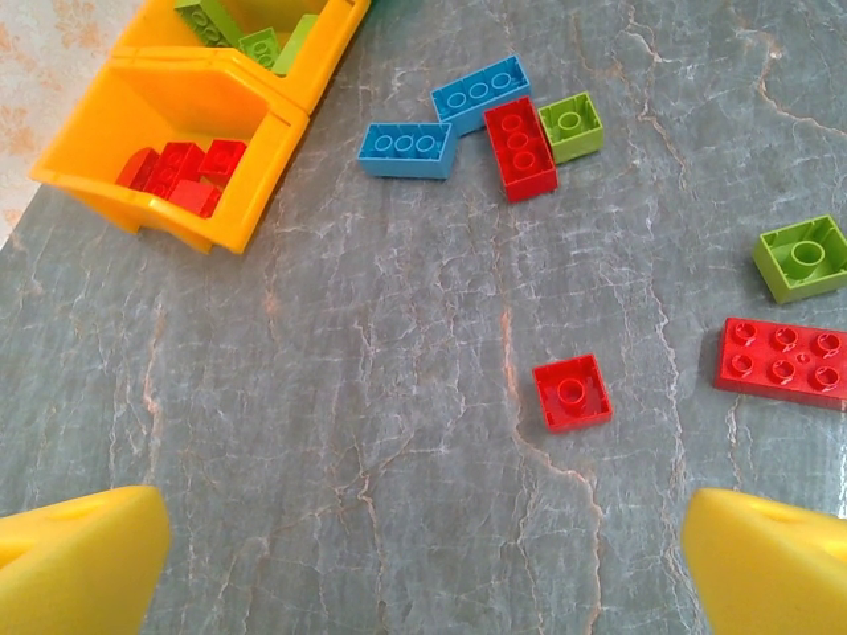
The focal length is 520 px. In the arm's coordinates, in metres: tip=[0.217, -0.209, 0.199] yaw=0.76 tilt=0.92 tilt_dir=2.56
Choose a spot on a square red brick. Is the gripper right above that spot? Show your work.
Square red brick: pixel (572, 393)
Where the gripper would land: (541, 539)
Offset right in the image ≈ 0.024 m
Offset up in the image ≈ 0.068 m
Image right, in the arm's axes = (cos(yaw), sin(yaw)) = (cos(0.76), sin(0.76)) = (0.725, 0.689)
Image up, in the arm's axes = (-sin(yaw), cos(yaw)) = (-0.689, 0.725)
Move = offset right × image right + offset up × image up = 0.024 × (0.725, 0.689) + 0.068 × (-0.689, 0.725) = (-0.029, 0.066) m
New position = tip + move = (0.217, -0.209) + (-0.029, 0.066) = (0.188, -0.143) m
Distance to move = √((-0.029)² + 0.066²) = 0.072 m
Lined up (within 0.02 m)? 0.072 ≥ 0.02, so no
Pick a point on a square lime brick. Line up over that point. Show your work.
Square lime brick: pixel (803, 254)
Where the gripper would land: (541, 539)
Offset right in the image ≈ 0.143 m
Offset up in the image ≈ 0.125 m
Image right, in the arm's axes = (cos(yaw), sin(yaw)) = (cos(0.76), sin(0.76)) = (0.725, 0.689)
Image up, in the arm's axes = (-sin(yaw), cos(yaw)) = (-0.689, 0.725)
Move = offset right × image right + offset up × image up = 0.143 × (0.725, 0.689) + 0.125 × (-0.689, 0.725) = (0.018, 0.189) m
New position = tip + move = (0.217, -0.209) + (0.018, 0.189) = (0.235, -0.020) m
Distance to move = √(0.018² + 0.189²) = 0.190 m
Lined up to begin with (within 0.02 m)? 0.190 ≥ 0.02, so no
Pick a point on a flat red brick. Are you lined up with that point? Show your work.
Flat red brick: pixel (784, 360)
Where the gripper would land: (541, 539)
Offset right in the image ≈ 0.119 m
Offset up in the image ≈ 0.072 m
Image right, in the arm's axes = (cos(yaw), sin(yaw)) = (cos(0.76), sin(0.76)) = (0.725, 0.689)
Image up, in the arm's axes = (-sin(yaw), cos(yaw)) = (-0.689, 0.725)
Move = offset right × image right + offset up × image up = 0.119 × (0.725, 0.689) + 0.072 × (-0.689, 0.725) = (0.037, 0.134) m
New position = tip + move = (0.217, -0.209) + (0.037, 0.134) = (0.254, -0.075) m
Distance to move = √(0.037² + 0.134²) = 0.139 m
Lined up (within 0.02 m)? 0.139 ≥ 0.02, so no
